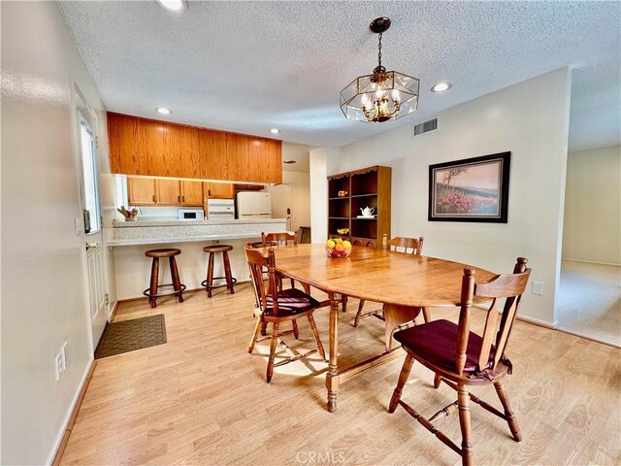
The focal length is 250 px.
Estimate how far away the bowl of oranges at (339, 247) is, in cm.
208.5
